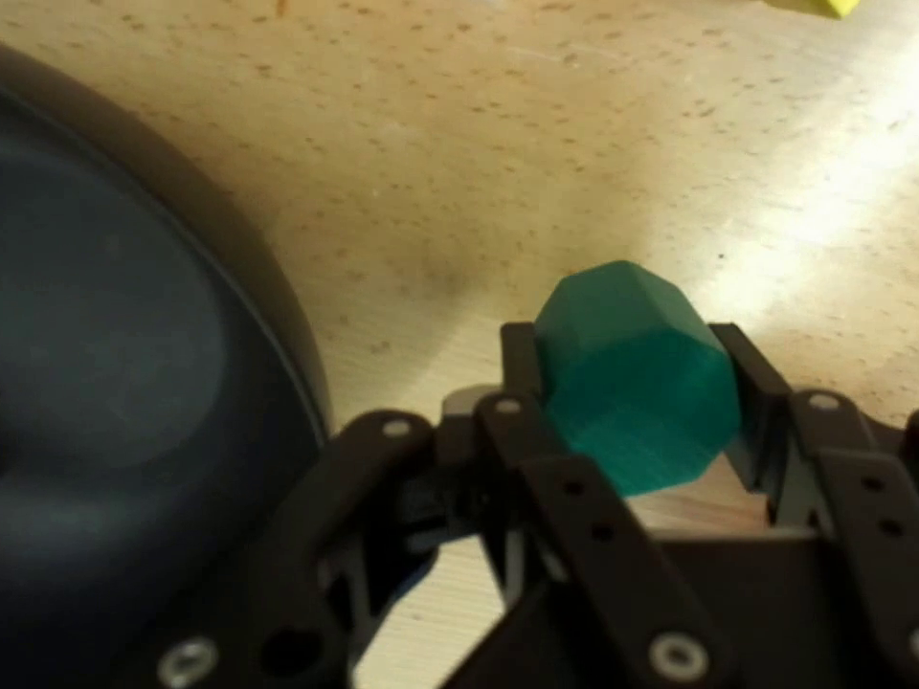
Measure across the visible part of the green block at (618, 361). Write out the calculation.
Physical size ≈ 5.4 cm
Edges: (557, 285), (706, 469)
Size in pixels = √((706 - 557)² + (469 - 285)²) = 237 px
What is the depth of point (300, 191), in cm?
17.1
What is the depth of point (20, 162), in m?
0.161
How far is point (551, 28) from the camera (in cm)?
15.7
